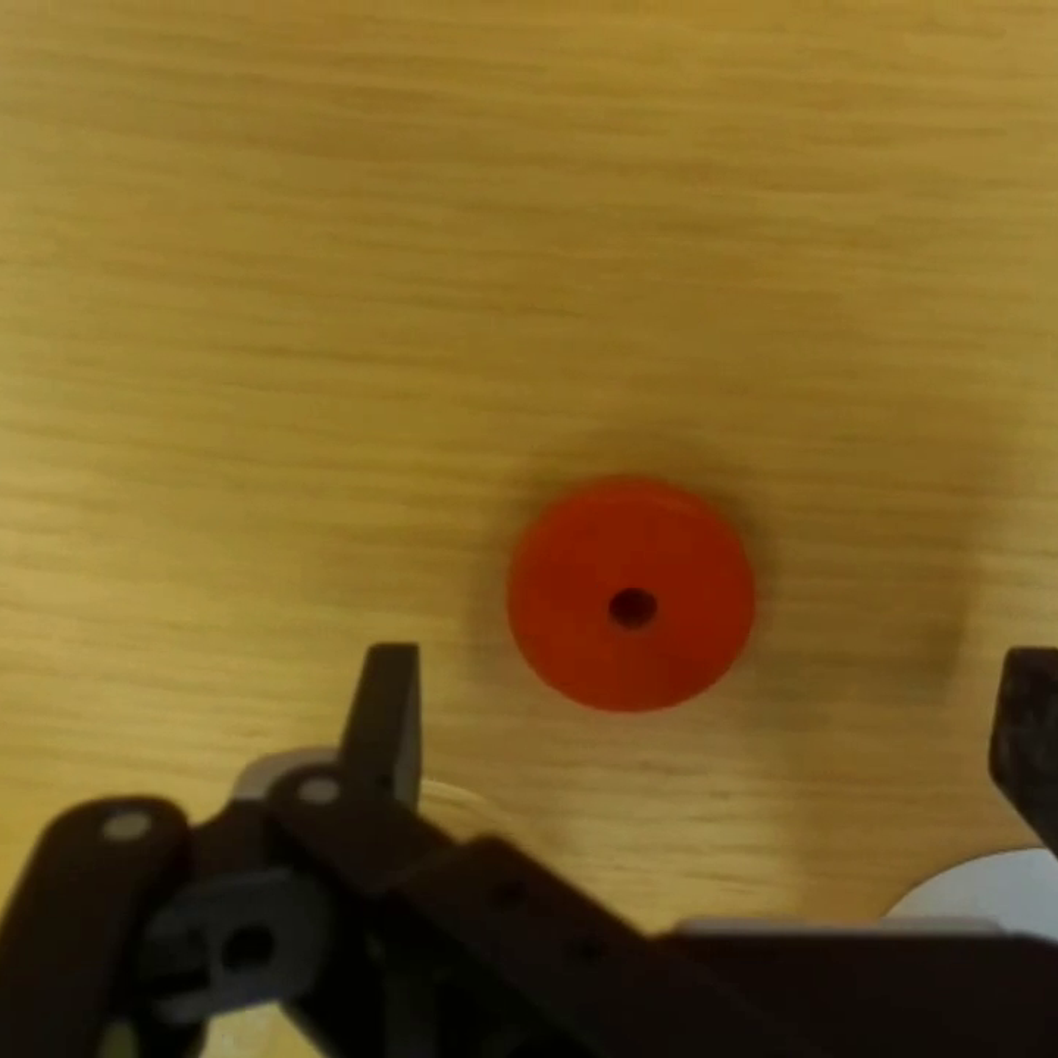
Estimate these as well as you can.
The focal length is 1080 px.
Say the depth of the orange block. Measure in cm. Round it. Answer: 16
Width of the orange block greater than 9 cm? Answer: no
Quick one: depth of the desk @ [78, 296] in cm? Round it. Answer: 16
